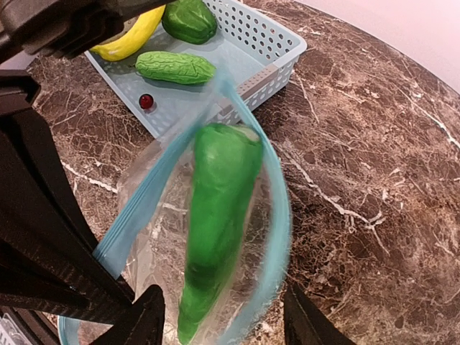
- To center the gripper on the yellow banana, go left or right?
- Left, no doubt.
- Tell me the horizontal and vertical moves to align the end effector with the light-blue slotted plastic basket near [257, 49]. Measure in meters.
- 0.049 m to the right and 0.108 m up in the end effector's frame.
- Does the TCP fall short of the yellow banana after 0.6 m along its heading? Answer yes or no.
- no
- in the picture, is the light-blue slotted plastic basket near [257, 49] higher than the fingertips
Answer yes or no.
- Yes.
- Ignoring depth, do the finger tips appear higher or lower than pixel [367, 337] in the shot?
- The finger tips are higher in the shot.
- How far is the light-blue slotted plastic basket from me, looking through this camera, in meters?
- The camera is 0.328 m from the light-blue slotted plastic basket.
